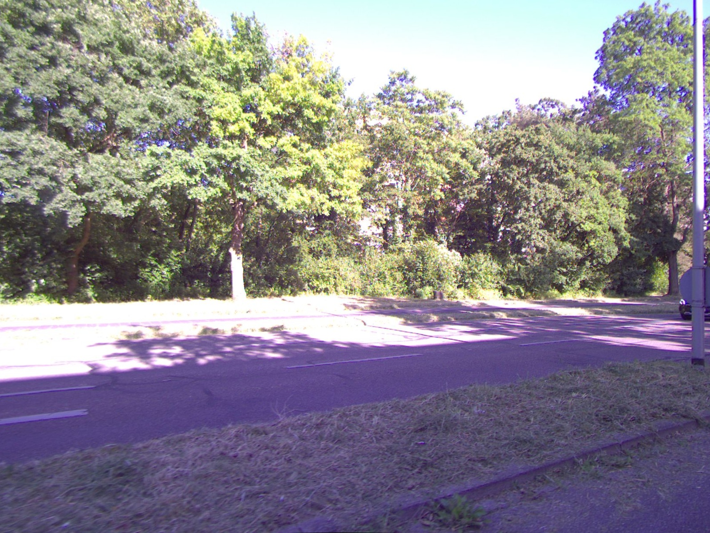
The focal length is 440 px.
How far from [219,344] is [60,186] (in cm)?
888

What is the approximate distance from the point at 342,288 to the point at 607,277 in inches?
831

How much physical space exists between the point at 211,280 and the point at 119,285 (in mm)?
5713

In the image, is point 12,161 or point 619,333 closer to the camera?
point 619,333

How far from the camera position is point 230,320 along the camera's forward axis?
13.6 metres

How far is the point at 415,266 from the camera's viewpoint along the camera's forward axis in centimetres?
2886

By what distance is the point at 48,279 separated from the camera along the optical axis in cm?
1778

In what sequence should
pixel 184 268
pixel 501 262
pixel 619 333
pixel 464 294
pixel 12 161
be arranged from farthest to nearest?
pixel 501 262, pixel 464 294, pixel 184 268, pixel 12 161, pixel 619 333

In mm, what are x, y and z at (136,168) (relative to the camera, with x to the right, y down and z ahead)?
(-7501, -3244, 14873)

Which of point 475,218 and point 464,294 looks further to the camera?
point 475,218

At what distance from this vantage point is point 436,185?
3746 cm

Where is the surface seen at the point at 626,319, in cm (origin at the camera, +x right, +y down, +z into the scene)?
(992, 187, 1622)

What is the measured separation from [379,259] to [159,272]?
1389cm

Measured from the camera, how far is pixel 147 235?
78.1ft

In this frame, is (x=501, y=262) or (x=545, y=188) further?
(x=501, y=262)

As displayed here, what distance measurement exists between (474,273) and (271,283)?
13.4 m

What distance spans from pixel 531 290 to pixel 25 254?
28.6 meters

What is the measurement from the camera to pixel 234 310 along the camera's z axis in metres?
16.9

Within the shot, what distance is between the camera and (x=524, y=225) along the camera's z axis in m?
29.2

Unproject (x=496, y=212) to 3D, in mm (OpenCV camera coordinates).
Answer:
(12297, -4441, 38230)

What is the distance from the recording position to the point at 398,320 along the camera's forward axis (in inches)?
607

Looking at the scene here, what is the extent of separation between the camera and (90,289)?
20.1 metres

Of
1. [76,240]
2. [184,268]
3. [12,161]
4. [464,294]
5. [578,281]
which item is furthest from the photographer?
[578,281]
